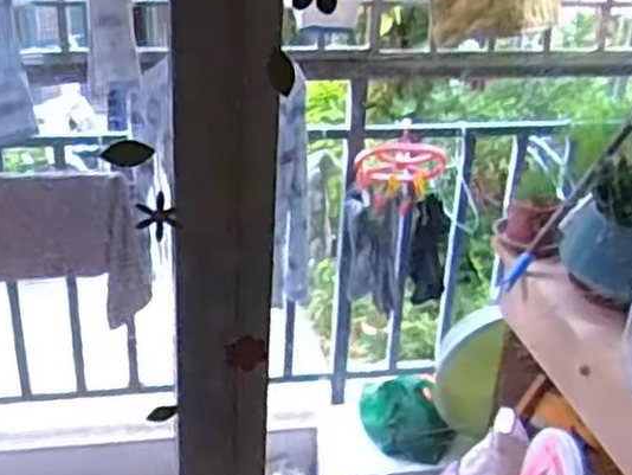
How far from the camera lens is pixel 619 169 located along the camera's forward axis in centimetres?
167.2

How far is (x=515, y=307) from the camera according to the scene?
6.016 feet

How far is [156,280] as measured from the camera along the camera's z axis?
2038 millimetres

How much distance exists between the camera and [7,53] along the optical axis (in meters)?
1.705

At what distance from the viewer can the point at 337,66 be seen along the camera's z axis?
1919 mm

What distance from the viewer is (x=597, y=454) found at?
1.733 m

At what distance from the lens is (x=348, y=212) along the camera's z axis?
2111mm

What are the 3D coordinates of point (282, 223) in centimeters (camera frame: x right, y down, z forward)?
(-8.0, -3.3, 192.8)

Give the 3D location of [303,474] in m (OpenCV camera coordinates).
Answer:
(-0.038, 0.656, 2.322)

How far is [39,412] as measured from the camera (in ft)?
7.580

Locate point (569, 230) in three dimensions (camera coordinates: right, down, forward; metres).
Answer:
(0.526, -0.015, 1.776)

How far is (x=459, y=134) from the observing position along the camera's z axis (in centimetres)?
206.6
